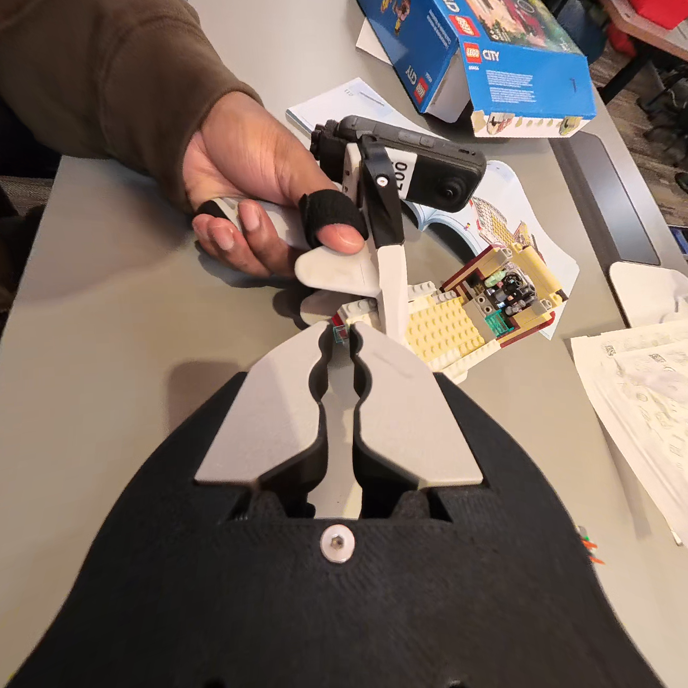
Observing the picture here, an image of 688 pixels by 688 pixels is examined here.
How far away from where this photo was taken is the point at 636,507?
0.260 m

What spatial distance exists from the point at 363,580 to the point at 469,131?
0.501 m

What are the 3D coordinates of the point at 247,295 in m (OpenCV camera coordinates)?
(-0.076, -0.039, 0.228)

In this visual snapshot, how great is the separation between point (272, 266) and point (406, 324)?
101 millimetres

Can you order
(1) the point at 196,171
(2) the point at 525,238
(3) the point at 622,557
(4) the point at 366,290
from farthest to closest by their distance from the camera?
(2) the point at 525,238
(3) the point at 622,557
(1) the point at 196,171
(4) the point at 366,290

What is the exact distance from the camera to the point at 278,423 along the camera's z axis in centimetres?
7.7

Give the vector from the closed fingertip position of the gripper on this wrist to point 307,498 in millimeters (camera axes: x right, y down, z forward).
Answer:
(-23, 111, 47)

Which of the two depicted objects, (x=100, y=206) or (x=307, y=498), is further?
(x=100, y=206)

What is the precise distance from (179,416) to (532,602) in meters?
0.198

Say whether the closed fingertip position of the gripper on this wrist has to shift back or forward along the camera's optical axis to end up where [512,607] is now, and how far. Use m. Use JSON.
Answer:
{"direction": "back", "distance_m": 0.102}

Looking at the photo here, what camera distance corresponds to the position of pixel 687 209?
96.25 inches

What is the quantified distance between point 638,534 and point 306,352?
13.70 inches

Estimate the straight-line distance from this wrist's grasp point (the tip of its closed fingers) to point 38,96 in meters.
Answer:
0.249

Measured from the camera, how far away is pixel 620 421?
27.5cm

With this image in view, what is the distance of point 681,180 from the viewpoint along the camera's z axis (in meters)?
2.569

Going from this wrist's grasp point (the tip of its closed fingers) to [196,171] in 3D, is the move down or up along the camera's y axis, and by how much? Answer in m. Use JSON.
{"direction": "up", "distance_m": 0.100}

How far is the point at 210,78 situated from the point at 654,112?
474.7 cm

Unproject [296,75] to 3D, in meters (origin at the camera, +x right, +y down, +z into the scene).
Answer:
(-0.054, -0.310, 0.332)

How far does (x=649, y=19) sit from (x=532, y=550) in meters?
2.750

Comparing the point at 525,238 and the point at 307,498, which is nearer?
the point at 307,498

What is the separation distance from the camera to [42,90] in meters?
0.182

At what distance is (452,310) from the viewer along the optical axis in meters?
0.205

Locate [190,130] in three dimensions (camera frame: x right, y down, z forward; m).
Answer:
(-0.090, -0.125, 0.169)

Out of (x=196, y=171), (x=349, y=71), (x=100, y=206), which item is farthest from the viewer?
(x=349, y=71)

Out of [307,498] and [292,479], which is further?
[307,498]

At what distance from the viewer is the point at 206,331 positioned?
0.692 feet

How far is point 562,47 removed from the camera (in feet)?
1.201
